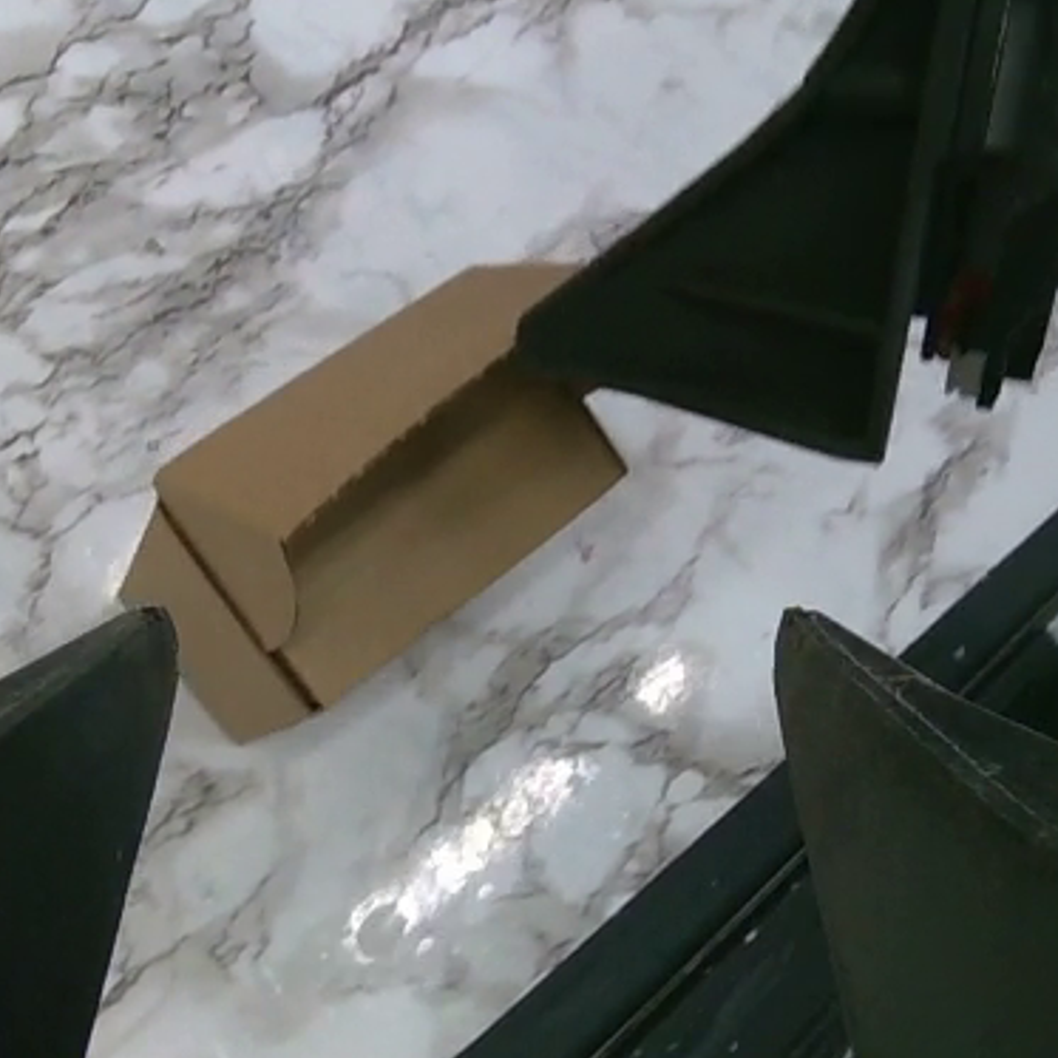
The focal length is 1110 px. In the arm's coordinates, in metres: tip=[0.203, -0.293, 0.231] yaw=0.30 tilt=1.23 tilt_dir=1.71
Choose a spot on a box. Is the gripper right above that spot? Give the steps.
Box: at (381, 441)
Spot straight below the gripper: (210, 769)
Gap right in the picture: about 0.007 m
Gap up in the picture: about 0.054 m
Picture right, in the arm's axes = (cos(yaw), sin(yaw)) = (cos(0.30), sin(0.30)) = (0.955, 0.296)
Picture up, in the arm's axes = (-sin(yaw), cos(yaw)) = (-0.296, 0.955)
Move = gap right * picture right + gap up * picture up = 0.007 * (0.955, 0.296) + 0.054 * (-0.296, 0.955) = (-0.009, 0.054) m
New position = tip + move = (0.203, -0.293) + (-0.009, 0.054) = (0.194, -0.239) m
Distance to move = sqrt((-0.009)^2 + 0.054^2) = 0.055 m
Lined up (within 0.02 m)? 0.055 >= 0.02, so no
